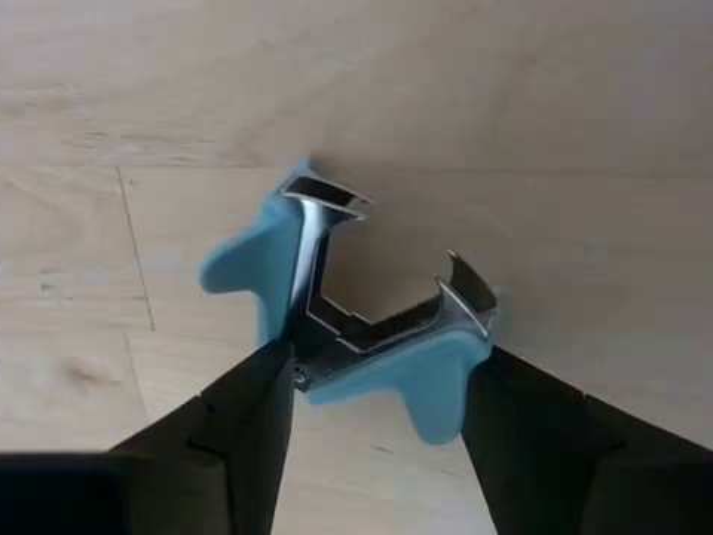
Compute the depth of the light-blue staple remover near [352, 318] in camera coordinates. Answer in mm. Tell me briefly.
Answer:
Roughly 103 mm from the viewpoint.
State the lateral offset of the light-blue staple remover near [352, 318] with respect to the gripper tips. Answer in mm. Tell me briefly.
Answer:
Approximately 4 mm to the left.
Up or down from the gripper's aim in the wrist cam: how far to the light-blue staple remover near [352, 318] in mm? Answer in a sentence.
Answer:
Move 10 mm up.
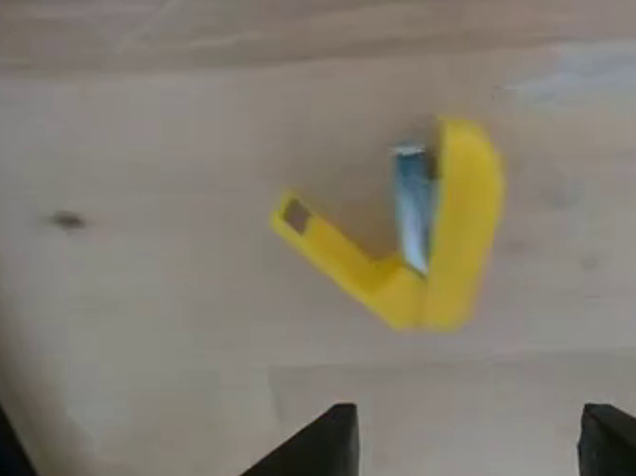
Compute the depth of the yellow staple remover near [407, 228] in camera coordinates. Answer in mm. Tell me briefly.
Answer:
Roughly 121 mm from the viewpoint.
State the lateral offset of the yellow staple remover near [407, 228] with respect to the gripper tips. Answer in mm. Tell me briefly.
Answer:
Approximately 10 mm to the left.
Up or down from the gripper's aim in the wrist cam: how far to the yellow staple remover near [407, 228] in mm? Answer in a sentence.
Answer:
Move 30 mm up.
